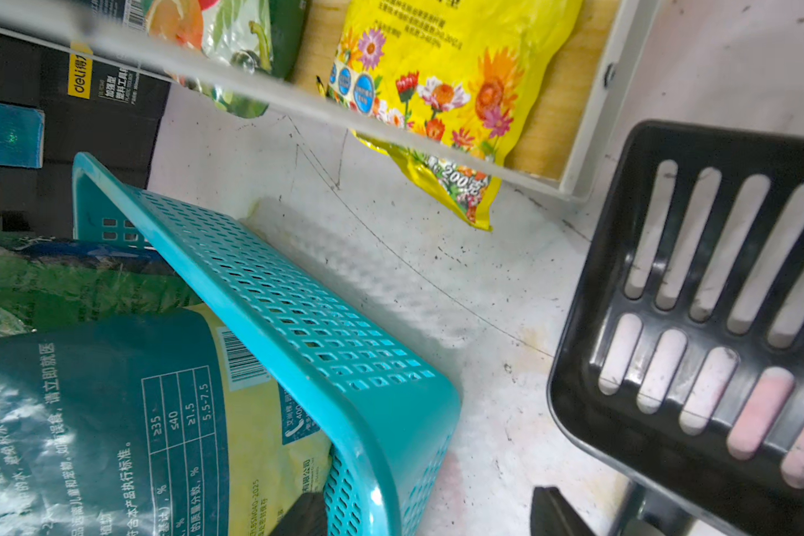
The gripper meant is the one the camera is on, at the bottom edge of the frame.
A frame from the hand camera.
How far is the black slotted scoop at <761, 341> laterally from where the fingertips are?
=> right by 11.7 centimetres
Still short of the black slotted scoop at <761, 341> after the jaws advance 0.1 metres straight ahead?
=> no
